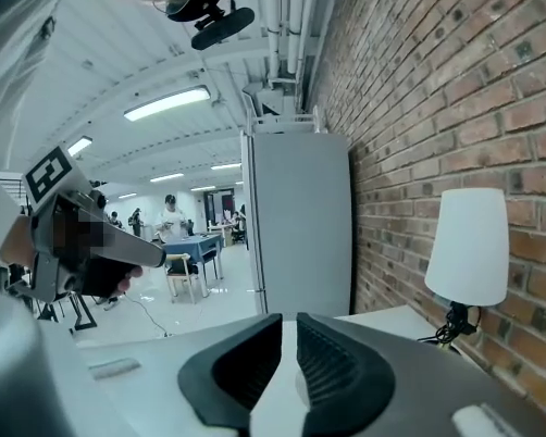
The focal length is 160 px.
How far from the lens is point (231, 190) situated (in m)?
3.96

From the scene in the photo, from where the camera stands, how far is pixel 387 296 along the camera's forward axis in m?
0.57

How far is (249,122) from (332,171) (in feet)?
3.16

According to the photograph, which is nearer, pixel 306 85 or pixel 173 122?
pixel 306 85

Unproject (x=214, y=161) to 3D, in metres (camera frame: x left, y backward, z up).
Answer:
(1.392, -3.788, 1.366)

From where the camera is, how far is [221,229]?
4.10m

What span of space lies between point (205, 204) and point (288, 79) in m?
3.28

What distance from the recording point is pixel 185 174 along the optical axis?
3.85 m

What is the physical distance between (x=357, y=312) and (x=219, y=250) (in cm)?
253.8

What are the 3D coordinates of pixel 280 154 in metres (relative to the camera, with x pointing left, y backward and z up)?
(-0.033, -0.818, 0.326)

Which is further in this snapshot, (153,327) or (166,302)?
(166,302)

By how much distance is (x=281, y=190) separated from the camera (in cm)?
82.7

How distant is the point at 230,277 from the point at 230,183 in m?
2.19

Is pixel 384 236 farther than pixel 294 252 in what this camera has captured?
No

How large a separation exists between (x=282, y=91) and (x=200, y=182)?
2891mm

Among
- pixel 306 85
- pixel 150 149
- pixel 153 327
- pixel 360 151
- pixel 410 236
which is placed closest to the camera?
pixel 410 236

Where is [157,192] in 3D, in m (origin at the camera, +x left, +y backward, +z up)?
(3.130, -4.021, 0.726)

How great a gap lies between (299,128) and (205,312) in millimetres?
2297

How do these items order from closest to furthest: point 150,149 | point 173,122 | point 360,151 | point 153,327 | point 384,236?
point 384,236 < point 360,151 < point 153,327 < point 173,122 < point 150,149

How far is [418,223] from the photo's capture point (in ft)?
1.37

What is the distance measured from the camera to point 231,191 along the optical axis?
3956 millimetres

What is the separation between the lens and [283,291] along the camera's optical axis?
0.85m

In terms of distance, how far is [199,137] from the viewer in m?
3.44
